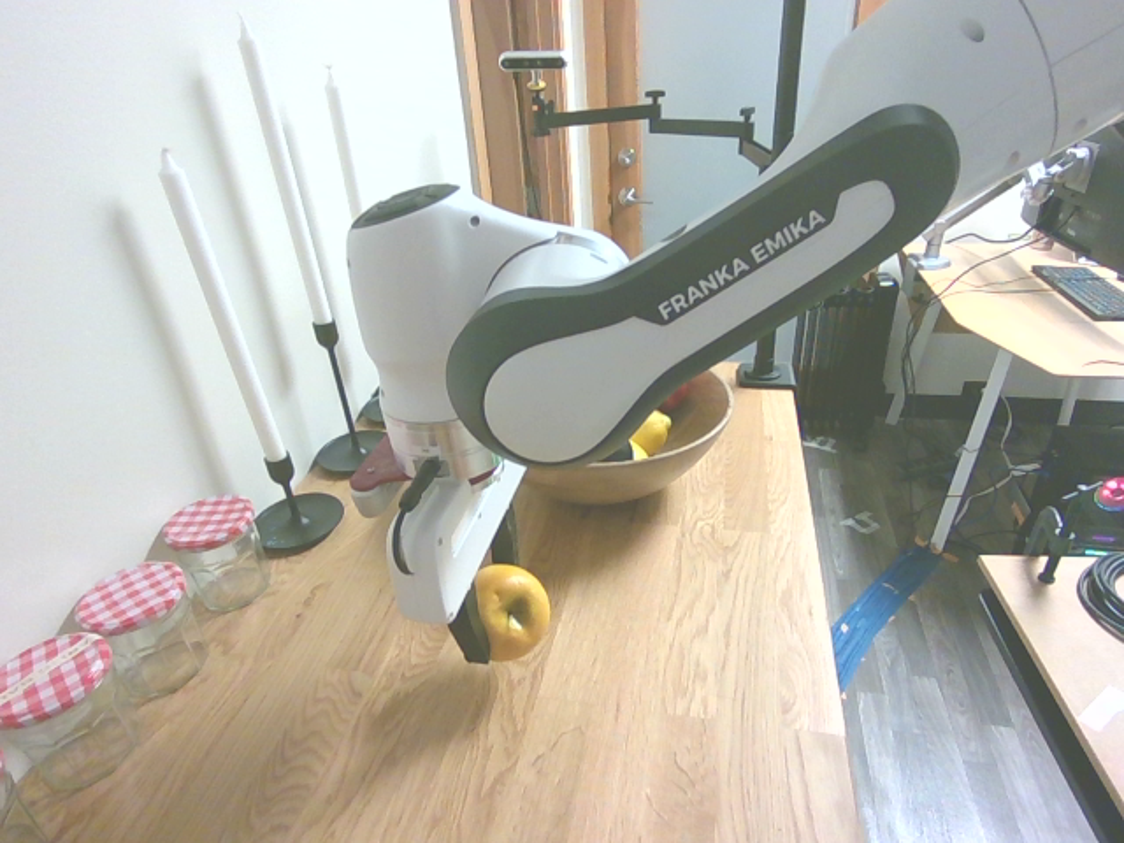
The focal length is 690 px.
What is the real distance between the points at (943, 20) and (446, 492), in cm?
36.4
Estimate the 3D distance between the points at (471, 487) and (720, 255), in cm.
24.8
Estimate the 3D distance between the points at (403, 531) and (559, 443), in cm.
13.4
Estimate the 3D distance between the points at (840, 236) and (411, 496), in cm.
27.7
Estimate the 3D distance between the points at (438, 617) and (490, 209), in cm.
25.5
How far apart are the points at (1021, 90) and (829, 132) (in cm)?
8.8
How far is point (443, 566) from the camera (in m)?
0.436
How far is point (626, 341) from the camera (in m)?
0.319
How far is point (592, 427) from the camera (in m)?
0.334
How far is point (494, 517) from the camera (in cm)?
52.4
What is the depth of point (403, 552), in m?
0.417
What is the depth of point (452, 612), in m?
0.454
